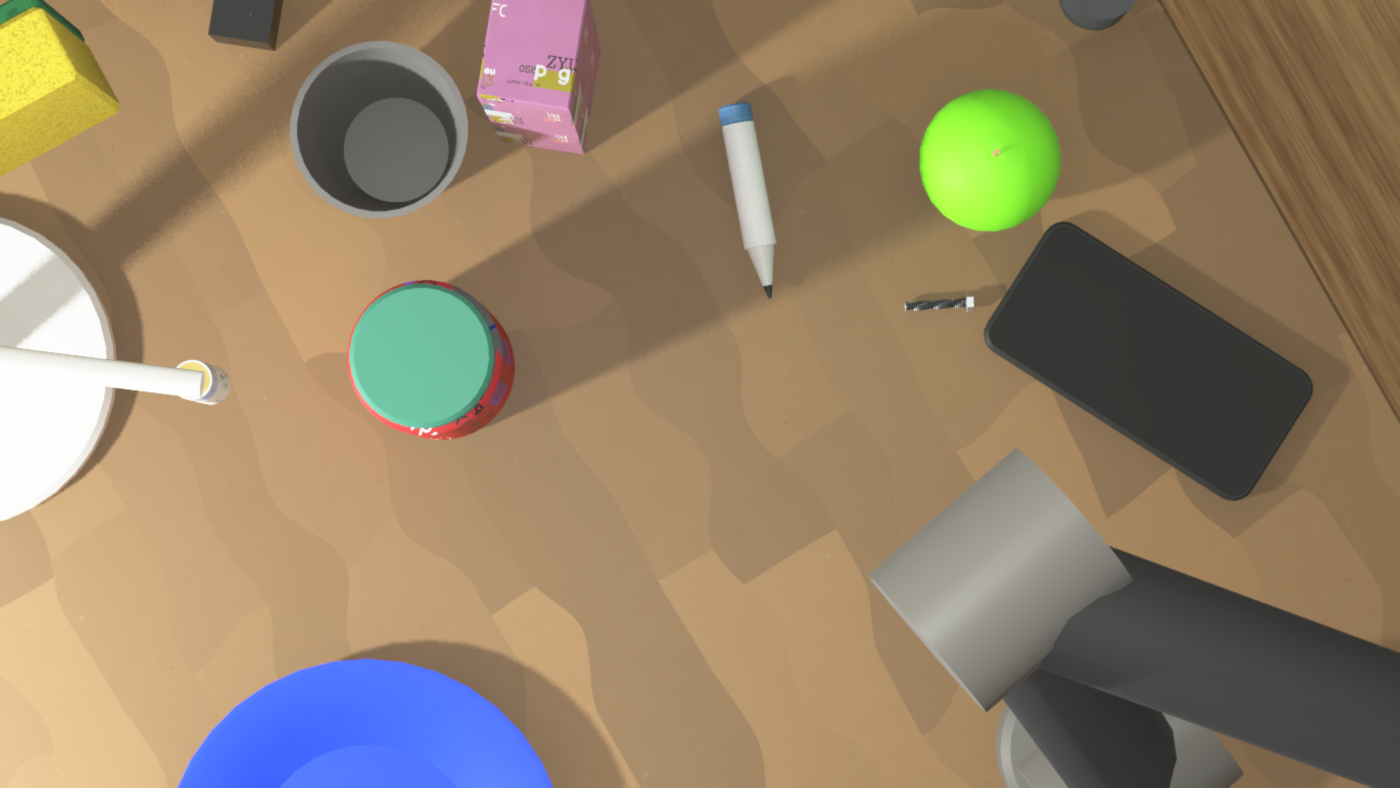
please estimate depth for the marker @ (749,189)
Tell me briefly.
The depth of the marker @ (749,189) is 1.63 m.
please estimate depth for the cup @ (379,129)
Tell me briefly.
The depth of the cup @ (379,129) is 1.64 m.
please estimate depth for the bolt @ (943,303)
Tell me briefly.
The depth of the bolt @ (943,303) is 1.64 m.
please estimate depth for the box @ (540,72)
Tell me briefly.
The depth of the box @ (540,72) is 1.46 m.
